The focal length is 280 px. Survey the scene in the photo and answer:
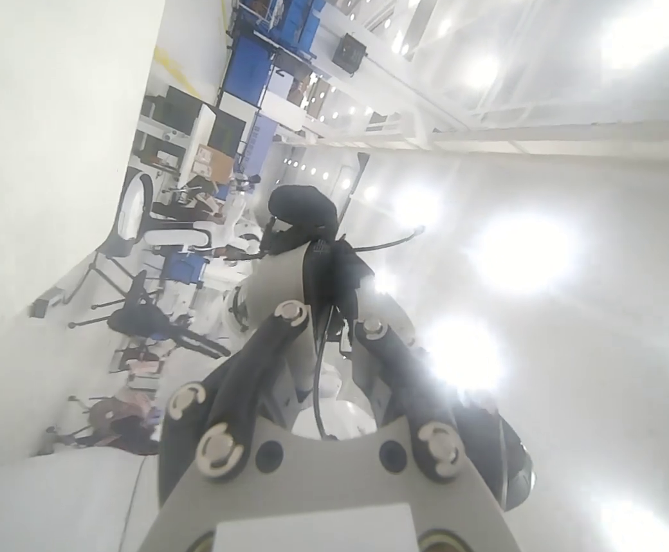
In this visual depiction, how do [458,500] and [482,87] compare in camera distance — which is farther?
[482,87]

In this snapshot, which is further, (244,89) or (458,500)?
(244,89)

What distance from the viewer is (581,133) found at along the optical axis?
3.320m

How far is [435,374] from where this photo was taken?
7.9 centimetres

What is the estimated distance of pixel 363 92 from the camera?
17.936 feet

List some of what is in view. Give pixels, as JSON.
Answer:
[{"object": "zip tie", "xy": [394, 243]}]

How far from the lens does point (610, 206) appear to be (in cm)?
339.8

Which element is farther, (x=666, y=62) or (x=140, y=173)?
(x=666, y=62)

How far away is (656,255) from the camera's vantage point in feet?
10.045

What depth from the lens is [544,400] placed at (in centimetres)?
371.3

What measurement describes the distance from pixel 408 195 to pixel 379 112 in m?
1.884

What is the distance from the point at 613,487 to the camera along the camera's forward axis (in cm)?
312.9

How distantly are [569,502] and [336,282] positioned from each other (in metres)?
4.875

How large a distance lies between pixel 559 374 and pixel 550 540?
1.794 meters

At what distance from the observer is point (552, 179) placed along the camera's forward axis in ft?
12.893

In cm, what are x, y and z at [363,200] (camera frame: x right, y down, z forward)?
(69.1, -185.5, 671.9)

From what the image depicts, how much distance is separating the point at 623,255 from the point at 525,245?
1040mm

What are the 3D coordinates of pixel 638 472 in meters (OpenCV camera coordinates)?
(3.039, 1.937, 3.002)
